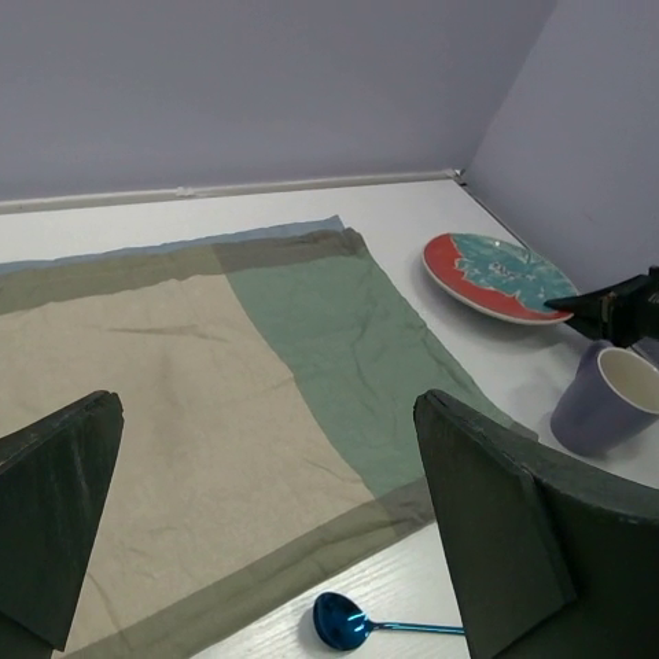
What size is the purple-grey mug along its longest edge? Use millimeters. Reply in plain English.

I'd put the purple-grey mug at 115mm.

Work out which of the placemat and the plate at [503, 280] is closer to the camera. Reply in plain English.

It looks like the placemat is nearer.

Give an estimate of the distance between the plate at [503, 280] and the placemat at [265, 357]. Use millimeters. Reply in plain English.

Roughly 383mm in a straight line.

